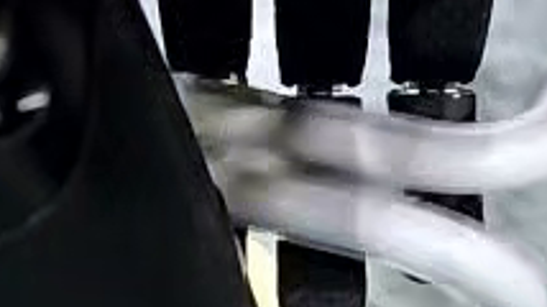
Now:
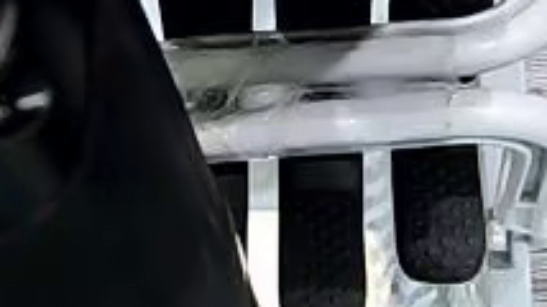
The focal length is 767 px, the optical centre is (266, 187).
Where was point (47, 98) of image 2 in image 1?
on the gripper
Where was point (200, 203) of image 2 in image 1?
on the gripper
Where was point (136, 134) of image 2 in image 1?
on the gripper
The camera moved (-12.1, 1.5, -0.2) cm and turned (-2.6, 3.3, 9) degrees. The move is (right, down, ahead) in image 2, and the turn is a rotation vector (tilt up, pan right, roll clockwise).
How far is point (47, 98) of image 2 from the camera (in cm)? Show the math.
In image 1: it moves with the camera, so can't triangulate
Depth by eye ~ 5.0 cm
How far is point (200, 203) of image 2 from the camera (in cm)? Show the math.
In image 1: it moves with the camera, so can't triangulate
Depth by eye ~ 6.6 cm
